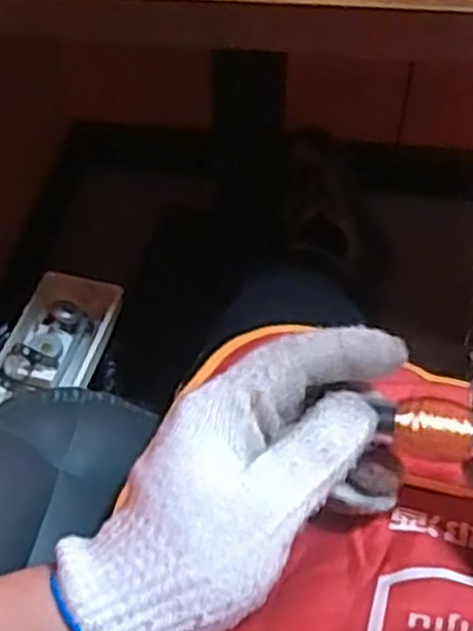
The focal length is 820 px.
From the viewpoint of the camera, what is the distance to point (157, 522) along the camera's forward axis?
31.1cm

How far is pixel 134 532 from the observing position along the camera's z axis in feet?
1.03

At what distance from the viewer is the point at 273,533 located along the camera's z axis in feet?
1.01

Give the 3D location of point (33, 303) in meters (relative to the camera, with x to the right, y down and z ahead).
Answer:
(-0.248, -0.014, 0.981)

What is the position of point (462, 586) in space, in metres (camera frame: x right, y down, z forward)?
(0.089, 0.108, 0.335)

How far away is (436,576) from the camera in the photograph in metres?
0.34

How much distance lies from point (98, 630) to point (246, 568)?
0.06m

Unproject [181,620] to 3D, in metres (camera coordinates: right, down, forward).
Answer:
(-0.021, 0.114, 0.306)

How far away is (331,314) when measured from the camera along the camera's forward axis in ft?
2.63

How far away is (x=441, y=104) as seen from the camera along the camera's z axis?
1316 millimetres

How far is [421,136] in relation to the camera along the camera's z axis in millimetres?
1375

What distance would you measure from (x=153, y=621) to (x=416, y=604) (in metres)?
0.10

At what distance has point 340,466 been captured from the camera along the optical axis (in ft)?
1.06

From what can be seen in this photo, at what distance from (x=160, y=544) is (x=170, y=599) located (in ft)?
0.07

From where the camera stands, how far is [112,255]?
1395 mm

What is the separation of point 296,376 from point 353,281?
831 millimetres

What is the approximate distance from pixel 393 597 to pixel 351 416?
7.3cm

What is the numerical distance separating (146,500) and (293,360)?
0.08 metres
